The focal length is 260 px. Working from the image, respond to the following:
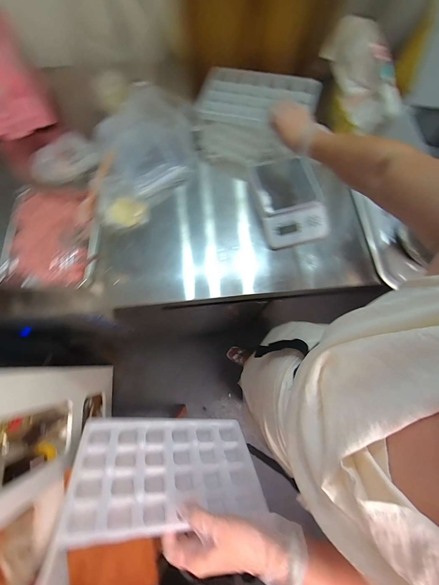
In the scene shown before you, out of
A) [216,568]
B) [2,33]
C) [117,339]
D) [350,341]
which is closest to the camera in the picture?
[350,341]

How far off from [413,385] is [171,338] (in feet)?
4.19

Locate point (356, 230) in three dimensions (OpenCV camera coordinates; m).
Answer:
(0.358, -0.161, 0.674)

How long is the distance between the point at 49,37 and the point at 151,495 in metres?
1.07

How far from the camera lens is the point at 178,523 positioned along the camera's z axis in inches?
12.09

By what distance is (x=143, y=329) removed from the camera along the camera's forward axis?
133.1 cm

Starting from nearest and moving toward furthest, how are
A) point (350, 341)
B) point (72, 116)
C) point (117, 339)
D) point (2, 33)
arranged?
point (350, 341) < point (2, 33) < point (72, 116) < point (117, 339)

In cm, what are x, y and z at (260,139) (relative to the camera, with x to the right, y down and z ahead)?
(11.0, -40.9, 69.3)

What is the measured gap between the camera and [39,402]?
2.559 feet

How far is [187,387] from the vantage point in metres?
1.37

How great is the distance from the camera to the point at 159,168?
693mm

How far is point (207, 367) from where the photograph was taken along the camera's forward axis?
1392mm

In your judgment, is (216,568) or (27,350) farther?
(27,350)

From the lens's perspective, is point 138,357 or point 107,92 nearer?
point 107,92

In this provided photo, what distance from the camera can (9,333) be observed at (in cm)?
79.1

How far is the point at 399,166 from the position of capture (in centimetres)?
33.5

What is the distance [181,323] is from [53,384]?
642 millimetres

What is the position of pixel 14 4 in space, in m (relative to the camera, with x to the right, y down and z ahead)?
(-0.503, -0.704, 0.637)

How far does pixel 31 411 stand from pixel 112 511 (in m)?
0.62

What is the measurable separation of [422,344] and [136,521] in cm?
36.7

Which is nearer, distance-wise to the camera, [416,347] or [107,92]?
[416,347]

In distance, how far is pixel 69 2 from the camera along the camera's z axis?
64.4 cm

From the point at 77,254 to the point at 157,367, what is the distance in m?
0.91
